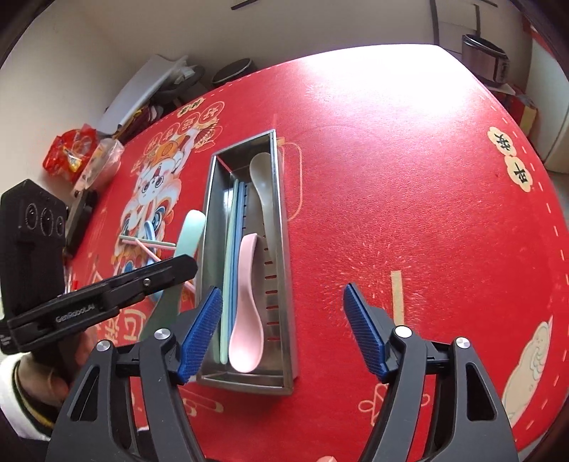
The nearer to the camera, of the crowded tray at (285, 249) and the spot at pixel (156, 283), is the spot at pixel (156, 283).
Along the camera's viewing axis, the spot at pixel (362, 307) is 91 mm out.
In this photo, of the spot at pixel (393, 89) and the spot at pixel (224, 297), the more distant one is the spot at pixel (393, 89).
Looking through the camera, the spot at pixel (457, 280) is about 152 mm away.
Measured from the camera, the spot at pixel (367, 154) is 240 mm away.
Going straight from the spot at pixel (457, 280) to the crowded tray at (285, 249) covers 170 mm.
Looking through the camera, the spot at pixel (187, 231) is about 159 mm away.
